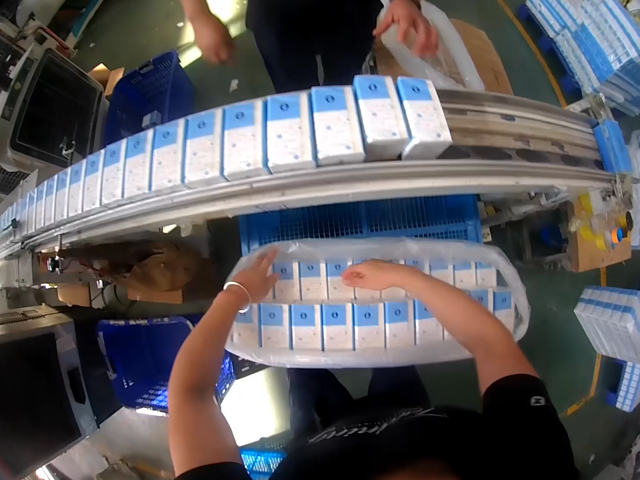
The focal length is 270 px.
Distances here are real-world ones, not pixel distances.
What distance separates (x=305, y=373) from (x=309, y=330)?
0.292m

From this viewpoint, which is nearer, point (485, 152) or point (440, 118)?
point (440, 118)

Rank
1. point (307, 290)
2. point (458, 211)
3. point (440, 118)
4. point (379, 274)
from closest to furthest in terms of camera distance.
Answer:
1. point (440, 118)
2. point (379, 274)
3. point (307, 290)
4. point (458, 211)

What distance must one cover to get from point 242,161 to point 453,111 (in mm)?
407

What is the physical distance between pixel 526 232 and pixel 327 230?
1217mm

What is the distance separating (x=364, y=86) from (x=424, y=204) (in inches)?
21.02

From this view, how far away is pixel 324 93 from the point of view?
0.368 metres

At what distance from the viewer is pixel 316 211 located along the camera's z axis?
2.709 feet

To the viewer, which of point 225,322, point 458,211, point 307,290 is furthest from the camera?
point 458,211

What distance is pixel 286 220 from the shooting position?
2.712 ft

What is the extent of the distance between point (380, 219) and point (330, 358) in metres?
0.471

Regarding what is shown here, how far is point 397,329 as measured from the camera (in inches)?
20.88

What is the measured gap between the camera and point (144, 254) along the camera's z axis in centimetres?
75.9

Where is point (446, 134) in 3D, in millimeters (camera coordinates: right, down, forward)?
(189, -162, 353)

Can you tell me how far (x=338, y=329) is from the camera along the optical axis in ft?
1.768

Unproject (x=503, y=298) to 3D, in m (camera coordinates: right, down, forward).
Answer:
(0.432, 0.135, 0.517)

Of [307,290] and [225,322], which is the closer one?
[225,322]

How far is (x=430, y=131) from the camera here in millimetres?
354

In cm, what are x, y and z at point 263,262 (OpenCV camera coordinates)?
(-12.3, 4.9, 57.6)

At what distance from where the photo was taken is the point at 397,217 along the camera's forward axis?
2.675 ft

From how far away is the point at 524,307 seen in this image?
1.547 feet

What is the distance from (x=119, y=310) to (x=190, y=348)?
1.478m

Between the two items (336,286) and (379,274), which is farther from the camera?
(336,286)
